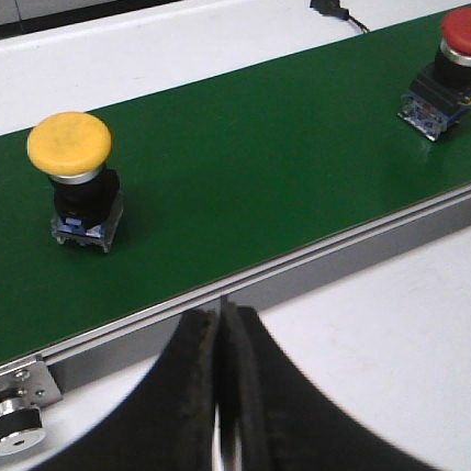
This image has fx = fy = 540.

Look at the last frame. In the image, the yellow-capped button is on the left.
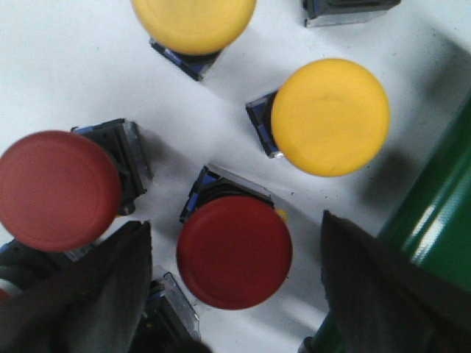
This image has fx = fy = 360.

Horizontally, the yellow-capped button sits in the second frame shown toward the right.
